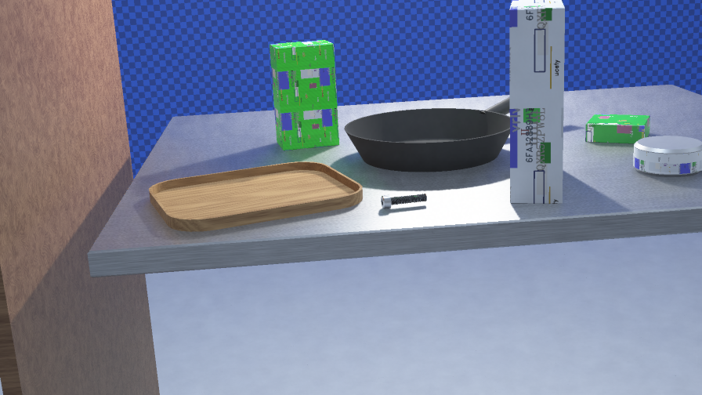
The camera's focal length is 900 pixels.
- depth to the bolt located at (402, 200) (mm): 1034
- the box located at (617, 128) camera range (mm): 1281
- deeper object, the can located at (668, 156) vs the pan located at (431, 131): pan
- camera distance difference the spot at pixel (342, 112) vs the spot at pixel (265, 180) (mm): 455
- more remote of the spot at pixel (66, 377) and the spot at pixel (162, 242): spot at pixel (66, 377)
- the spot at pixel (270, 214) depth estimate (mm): 1011
